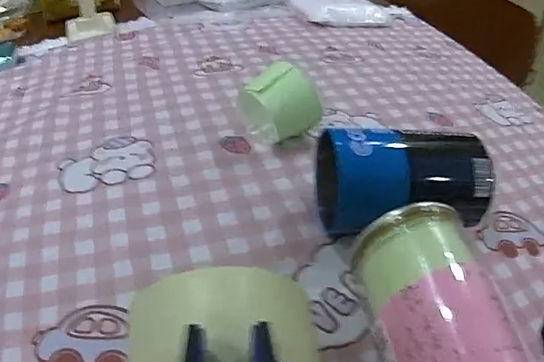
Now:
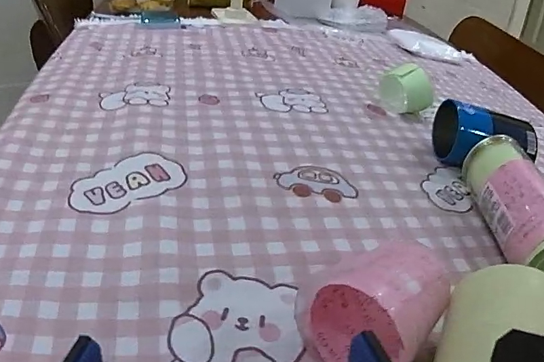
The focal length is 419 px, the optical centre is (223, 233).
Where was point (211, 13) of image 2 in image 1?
[64, 29]
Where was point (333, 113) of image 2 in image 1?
[162, 173]
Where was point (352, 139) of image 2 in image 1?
[176, 224]
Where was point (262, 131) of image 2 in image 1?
[43, 243]
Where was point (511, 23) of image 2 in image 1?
out of view
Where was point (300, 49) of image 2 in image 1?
[153, 60]
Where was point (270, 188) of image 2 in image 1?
out of view
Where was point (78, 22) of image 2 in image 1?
out of view
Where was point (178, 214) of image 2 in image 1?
out of view
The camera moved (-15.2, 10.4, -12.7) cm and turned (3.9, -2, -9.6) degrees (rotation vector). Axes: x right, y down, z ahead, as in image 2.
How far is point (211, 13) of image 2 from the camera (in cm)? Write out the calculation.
In image 1: (64, 29)
Lens distortion: too large to triangulate
Depth ≈ 73.3 cm
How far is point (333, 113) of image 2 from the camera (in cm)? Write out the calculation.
In image 1: (162, 173)
Lens distortion: too large to triangulate
Depth ≈ 44.2 cm
